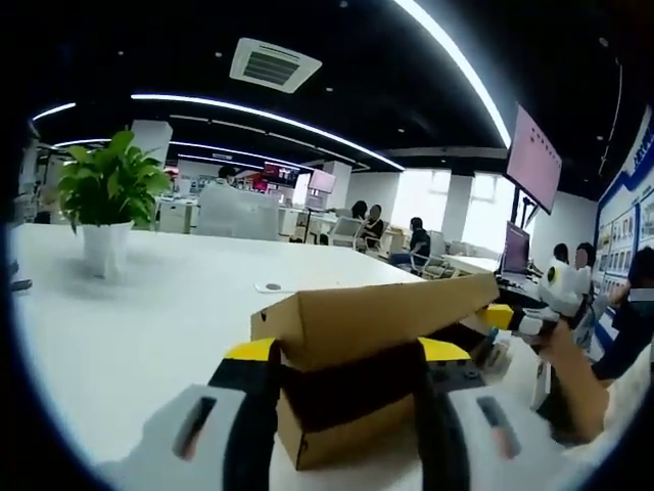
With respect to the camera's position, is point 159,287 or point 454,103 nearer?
point 159,287

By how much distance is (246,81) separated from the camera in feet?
6.354

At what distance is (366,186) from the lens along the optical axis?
5.939 metres

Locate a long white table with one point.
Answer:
(153,307)

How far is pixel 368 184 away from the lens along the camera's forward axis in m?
5.895

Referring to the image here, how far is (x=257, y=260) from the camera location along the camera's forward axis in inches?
27.82

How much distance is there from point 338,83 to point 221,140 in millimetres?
3965

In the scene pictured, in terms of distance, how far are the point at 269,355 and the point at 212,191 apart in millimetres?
1100

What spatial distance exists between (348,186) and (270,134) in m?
2.783

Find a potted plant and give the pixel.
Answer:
[107,199]

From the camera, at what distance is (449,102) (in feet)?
7.324

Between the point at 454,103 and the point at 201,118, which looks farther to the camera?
the point at 201,118

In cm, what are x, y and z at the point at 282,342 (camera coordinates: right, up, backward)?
(-3.3, -5.2, -10.8)

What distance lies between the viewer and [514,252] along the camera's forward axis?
764mm

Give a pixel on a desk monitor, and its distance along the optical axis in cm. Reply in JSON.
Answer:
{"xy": [514, 249], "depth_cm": 76.3}

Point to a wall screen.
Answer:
(533,159)

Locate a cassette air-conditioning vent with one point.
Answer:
[273, 64]

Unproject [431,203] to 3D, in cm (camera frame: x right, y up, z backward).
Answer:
(220.4, 112.6, -491.4)

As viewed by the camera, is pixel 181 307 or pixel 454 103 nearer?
pixel 181 307

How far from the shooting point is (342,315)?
10.5 centimetres

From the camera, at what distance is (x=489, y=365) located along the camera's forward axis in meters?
0.295

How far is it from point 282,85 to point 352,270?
263.9cm
